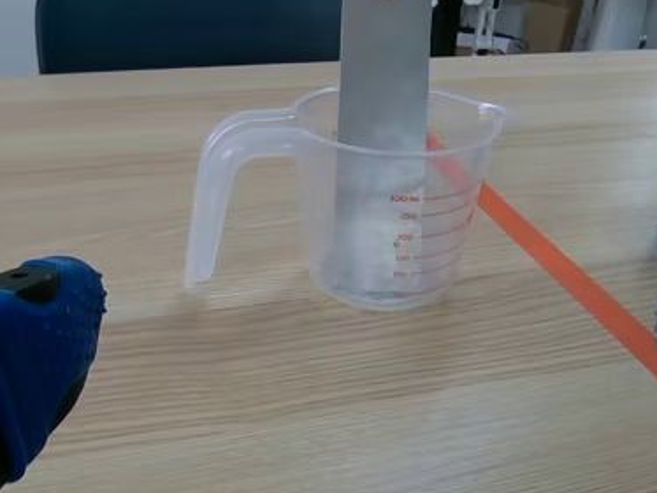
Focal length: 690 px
Question: How far away from the viewer does the grey metal strip at (385, 60) sit? Measure in inches. Number only.
Answer: 13.6

Question: What's the camera depth reading for the spot at pixel (555, 14)? Measure in inches. Number only.
Answer: 100.9

Question: Depth estimate for the spot at pixel (231, 34), please. Measure in inches. Number only.
Answer: 32.1

